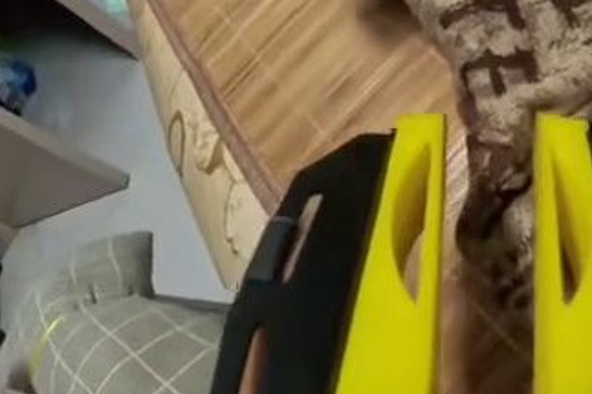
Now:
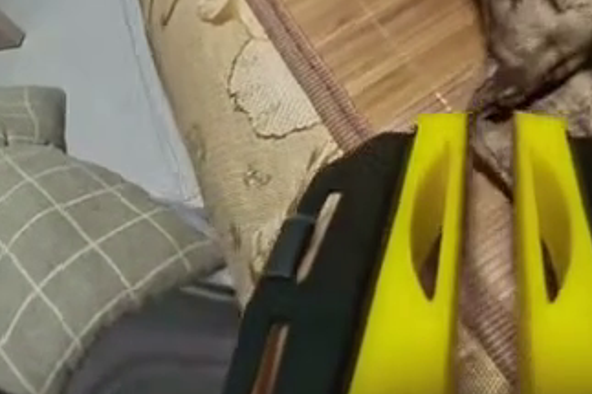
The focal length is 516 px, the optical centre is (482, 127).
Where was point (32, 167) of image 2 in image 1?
[112, 321]
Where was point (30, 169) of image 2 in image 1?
[110, 323]
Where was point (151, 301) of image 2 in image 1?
out of view
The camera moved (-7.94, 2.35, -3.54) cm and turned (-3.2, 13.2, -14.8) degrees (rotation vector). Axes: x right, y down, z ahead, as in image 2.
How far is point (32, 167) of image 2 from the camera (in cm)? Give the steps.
Match in image 1: (112, 321)
Lens distortion: too large to triangulate
Depth by eye ≈ 35.9 cm
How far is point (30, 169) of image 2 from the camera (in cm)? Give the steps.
Match in image 1: (110, 323)
Lens distortion: too large to triangulate
Depth by eye ≈ 35.6 cm
